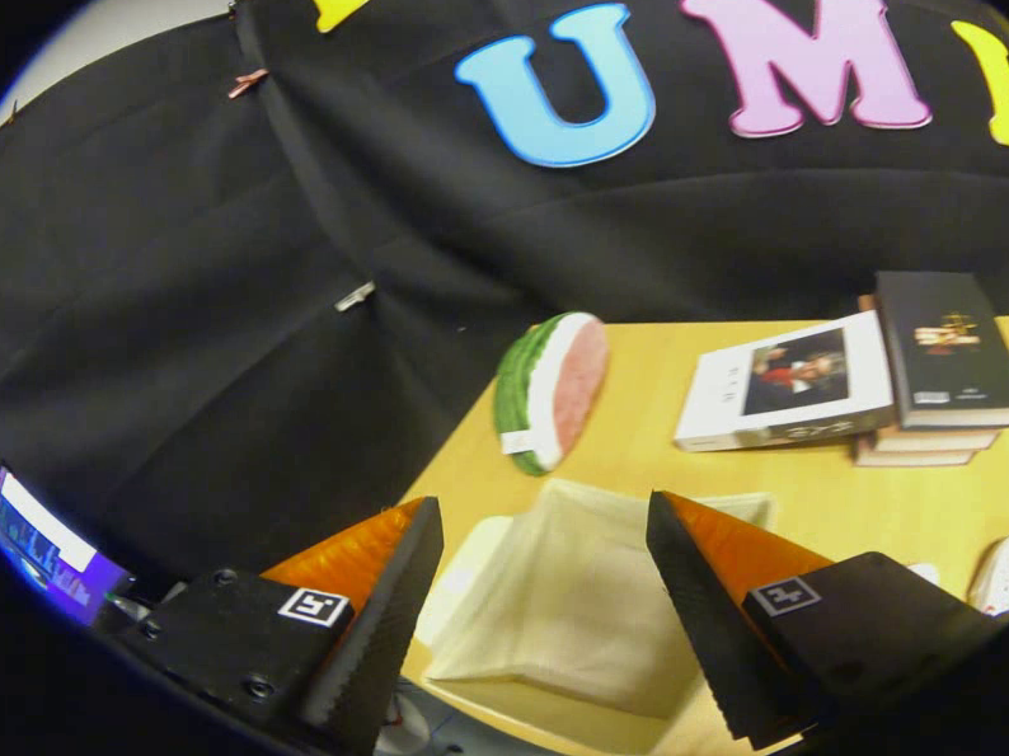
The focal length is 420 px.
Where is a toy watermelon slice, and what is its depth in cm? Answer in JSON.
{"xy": [553, 389], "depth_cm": 58.8}
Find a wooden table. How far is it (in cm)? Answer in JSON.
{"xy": [866, 497], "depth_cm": 33.8}
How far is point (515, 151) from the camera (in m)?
0.75
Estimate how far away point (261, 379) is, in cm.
82.6
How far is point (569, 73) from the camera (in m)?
0.60
